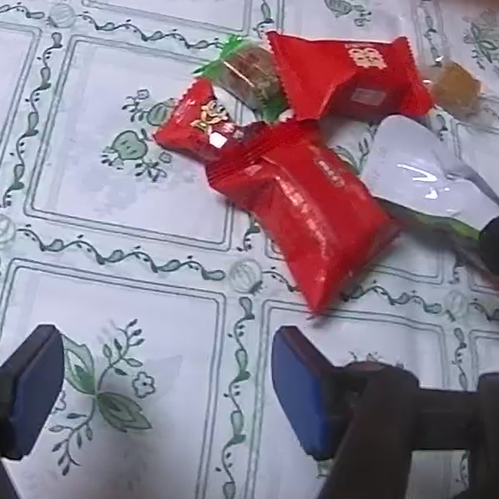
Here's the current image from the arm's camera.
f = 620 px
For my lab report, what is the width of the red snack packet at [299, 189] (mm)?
About 36 millimeters.
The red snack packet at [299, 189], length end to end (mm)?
I'd guess 62 millimeters.
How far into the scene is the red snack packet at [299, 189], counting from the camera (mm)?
Roughly 207 millimeters from the viewpoint.
